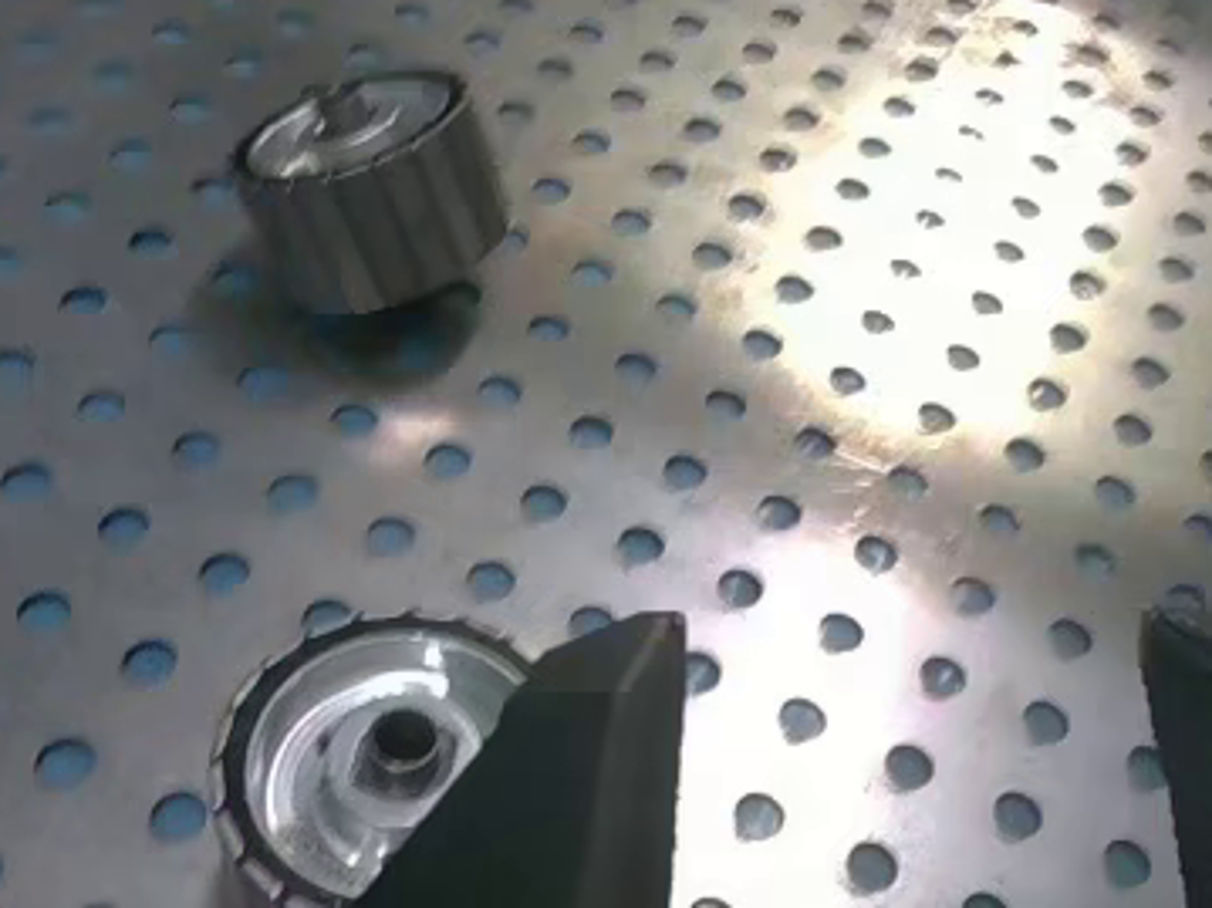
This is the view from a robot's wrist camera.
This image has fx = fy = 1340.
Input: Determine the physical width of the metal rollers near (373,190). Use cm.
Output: 3.2 cm.
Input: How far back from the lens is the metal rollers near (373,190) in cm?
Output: 16.8 cm.
